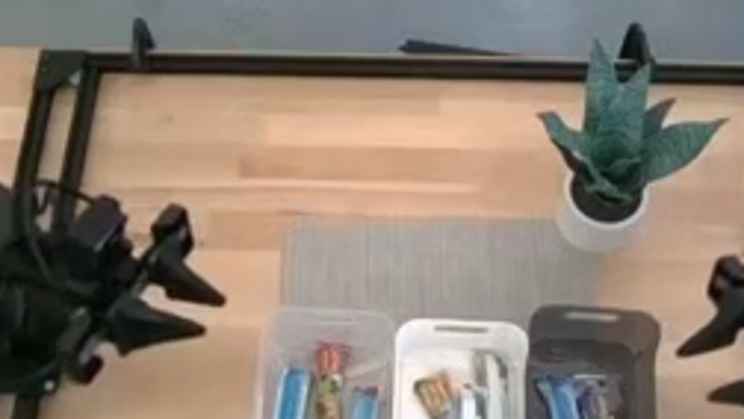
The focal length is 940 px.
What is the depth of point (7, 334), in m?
0.928
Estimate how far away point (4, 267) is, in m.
0.799
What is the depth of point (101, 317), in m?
0.787
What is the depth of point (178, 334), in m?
0.806
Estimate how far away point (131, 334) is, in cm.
81.6
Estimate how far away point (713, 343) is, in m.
0.849
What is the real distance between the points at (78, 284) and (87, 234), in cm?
5.8
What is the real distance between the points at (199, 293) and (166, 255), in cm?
4.5
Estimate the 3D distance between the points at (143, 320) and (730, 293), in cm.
51.5
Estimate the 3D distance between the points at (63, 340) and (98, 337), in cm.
4.4
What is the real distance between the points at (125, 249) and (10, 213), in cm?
10.2
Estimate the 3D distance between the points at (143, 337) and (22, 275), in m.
0.128
